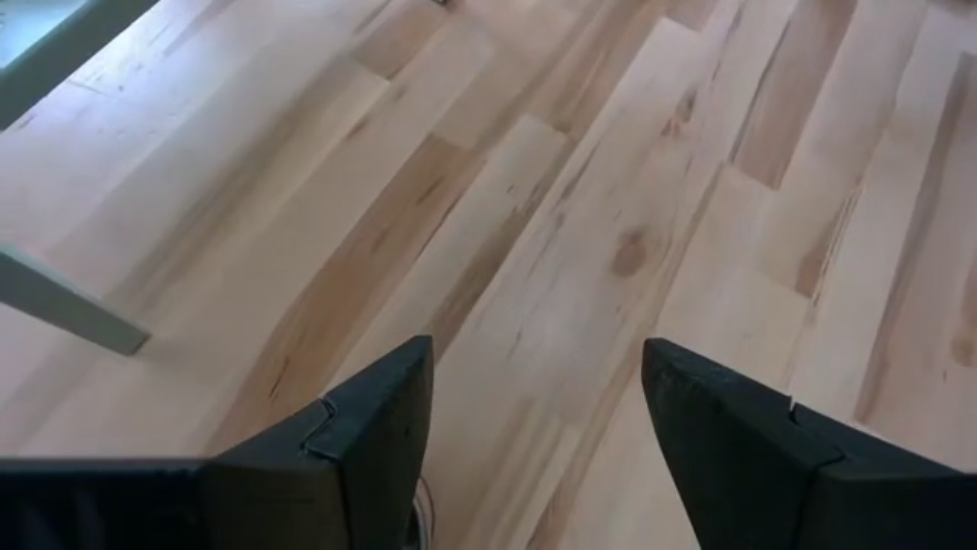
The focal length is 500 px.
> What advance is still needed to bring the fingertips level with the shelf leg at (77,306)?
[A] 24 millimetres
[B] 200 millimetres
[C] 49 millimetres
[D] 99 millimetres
D
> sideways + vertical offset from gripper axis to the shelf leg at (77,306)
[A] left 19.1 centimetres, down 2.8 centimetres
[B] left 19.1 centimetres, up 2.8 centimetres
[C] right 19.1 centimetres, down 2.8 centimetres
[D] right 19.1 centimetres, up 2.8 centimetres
A
